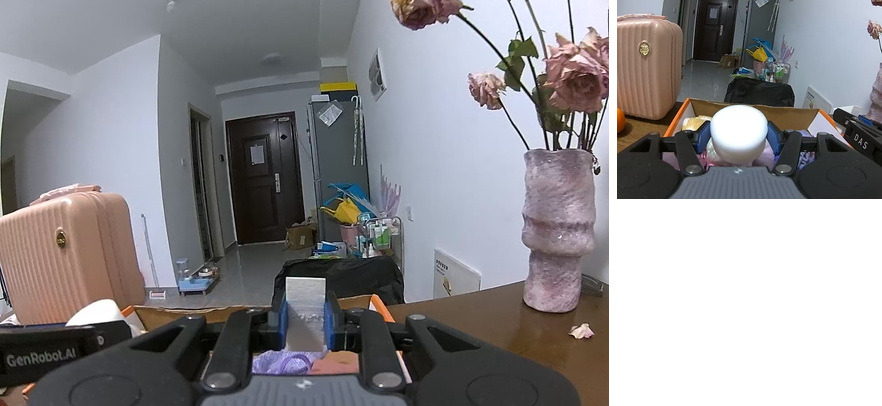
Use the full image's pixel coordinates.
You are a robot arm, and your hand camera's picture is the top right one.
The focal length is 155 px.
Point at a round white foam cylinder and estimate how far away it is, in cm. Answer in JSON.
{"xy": [739, 129], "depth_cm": 12.7}
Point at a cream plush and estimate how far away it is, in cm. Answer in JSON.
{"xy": [695, 121], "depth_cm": 22.7}
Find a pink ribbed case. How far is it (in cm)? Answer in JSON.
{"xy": [630, 70], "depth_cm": 26.8}
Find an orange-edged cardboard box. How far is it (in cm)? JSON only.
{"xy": [678, 115], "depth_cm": 25.1}
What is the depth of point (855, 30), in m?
0.746
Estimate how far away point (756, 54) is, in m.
2.512
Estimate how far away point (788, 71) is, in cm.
186.3
